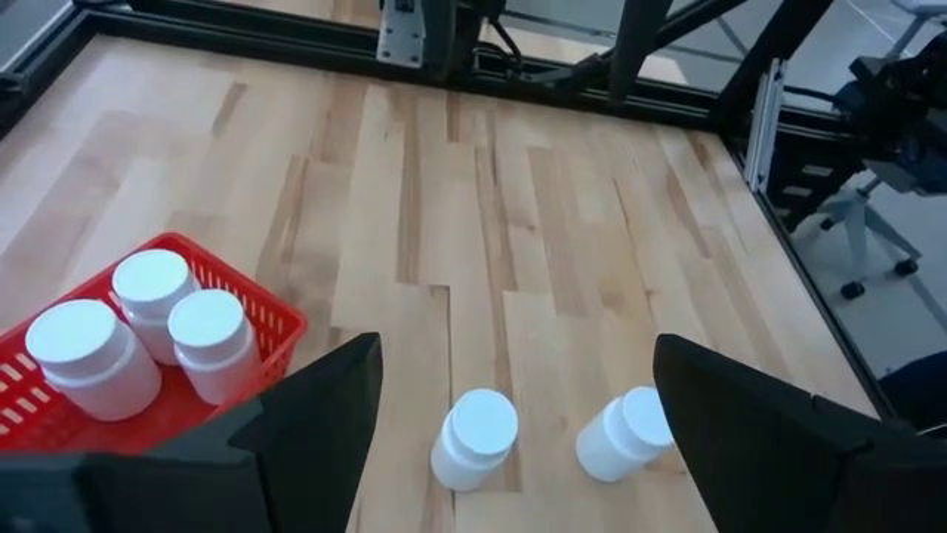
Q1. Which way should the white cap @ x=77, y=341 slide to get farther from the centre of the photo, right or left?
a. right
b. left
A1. b

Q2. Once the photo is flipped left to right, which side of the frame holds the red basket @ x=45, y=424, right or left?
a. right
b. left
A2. a

